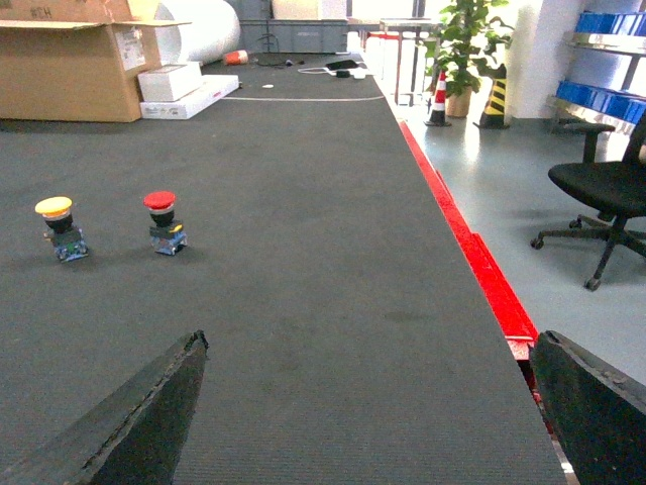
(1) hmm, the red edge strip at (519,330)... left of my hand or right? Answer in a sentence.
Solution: It's right for the red edge strip at (519,330).
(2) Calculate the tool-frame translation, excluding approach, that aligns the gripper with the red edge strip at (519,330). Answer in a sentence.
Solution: The gripper should go 0.186 m right and 0.217 m down.
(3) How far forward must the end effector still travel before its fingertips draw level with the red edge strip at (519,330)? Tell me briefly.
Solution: Something like 0.253 m.
